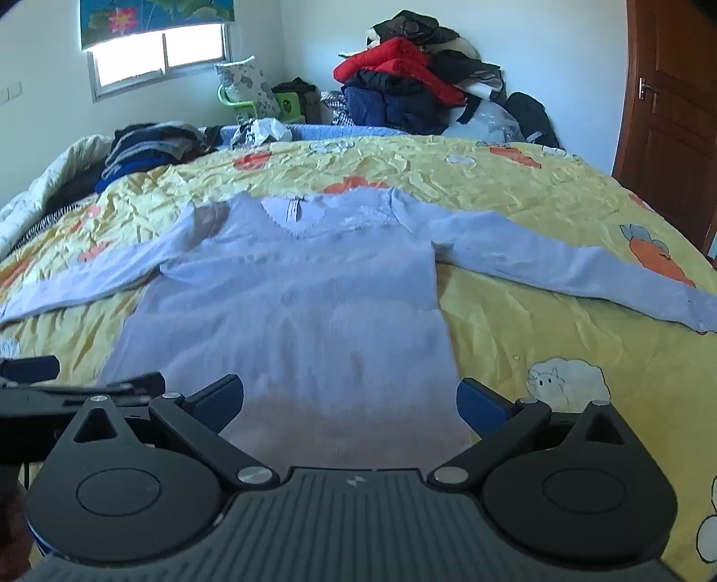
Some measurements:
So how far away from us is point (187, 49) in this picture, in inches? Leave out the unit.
65.9
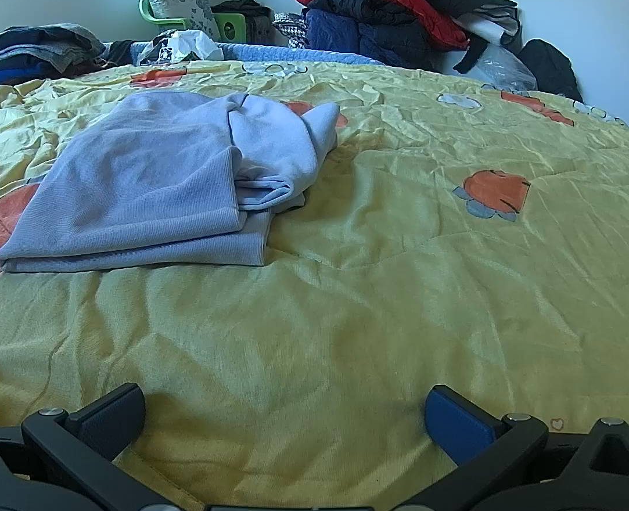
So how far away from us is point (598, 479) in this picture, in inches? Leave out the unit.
2.2
